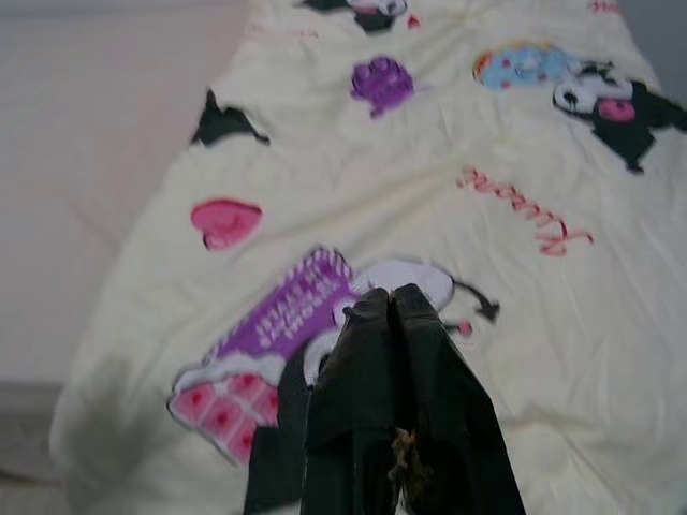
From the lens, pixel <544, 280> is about thirty-six centimetres away.
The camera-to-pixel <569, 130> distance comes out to forty-eight centimetres.
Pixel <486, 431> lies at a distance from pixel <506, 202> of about thirty-nine centimetres.
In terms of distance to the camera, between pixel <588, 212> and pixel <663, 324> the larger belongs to pixel <588, 212>.
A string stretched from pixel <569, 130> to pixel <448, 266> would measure twenty-five centimetres.
